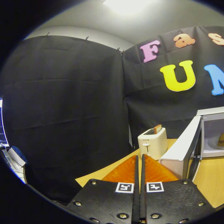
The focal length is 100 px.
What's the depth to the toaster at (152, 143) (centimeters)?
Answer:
47.2
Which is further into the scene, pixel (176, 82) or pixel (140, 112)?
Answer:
pixel (140, 112)
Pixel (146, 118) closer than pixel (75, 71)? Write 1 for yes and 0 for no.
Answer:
0
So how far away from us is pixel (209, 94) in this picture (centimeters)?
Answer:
49.5
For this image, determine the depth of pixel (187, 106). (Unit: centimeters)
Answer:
65.7
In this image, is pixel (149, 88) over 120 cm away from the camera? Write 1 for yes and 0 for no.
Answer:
0
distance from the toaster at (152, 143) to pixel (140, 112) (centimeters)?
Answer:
58.1
